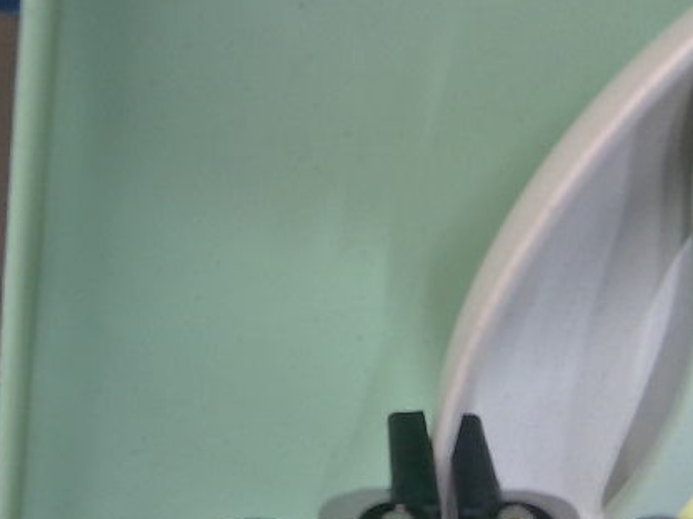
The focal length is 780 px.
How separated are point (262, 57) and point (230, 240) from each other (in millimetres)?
40

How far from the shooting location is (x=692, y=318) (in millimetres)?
184

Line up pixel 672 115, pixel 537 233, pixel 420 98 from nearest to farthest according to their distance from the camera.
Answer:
pixel 537 233, pixel 672 115, pixel 420 98

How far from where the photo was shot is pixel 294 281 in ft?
0.602

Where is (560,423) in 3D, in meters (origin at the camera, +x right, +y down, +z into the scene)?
(0.051, 0.039, 0.184)

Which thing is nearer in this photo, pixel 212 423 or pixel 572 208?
pixel 572 208

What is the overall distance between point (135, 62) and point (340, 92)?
43mm

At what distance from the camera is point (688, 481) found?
201mm

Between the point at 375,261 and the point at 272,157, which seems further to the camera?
the point at 375,261

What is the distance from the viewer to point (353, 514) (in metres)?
0.116

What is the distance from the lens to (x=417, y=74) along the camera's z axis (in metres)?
0.175

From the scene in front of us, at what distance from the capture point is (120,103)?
15.2 centimetres

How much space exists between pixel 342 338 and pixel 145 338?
0.159ft

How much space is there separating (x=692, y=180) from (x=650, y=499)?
0.085 meters

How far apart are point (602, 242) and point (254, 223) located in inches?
2.99

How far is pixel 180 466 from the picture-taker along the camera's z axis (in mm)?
190

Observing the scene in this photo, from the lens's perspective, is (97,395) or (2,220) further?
(97,395)

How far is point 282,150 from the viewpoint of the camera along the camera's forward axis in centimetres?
16.9

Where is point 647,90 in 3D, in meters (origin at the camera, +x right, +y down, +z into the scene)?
(0.051, -0.029, 0.131)

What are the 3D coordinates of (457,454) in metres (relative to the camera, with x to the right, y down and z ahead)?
(0.020, 0.035, 0.138)

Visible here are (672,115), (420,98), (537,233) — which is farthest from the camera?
(420,98)

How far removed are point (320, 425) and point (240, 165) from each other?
75mm

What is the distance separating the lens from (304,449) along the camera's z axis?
0.672 ft
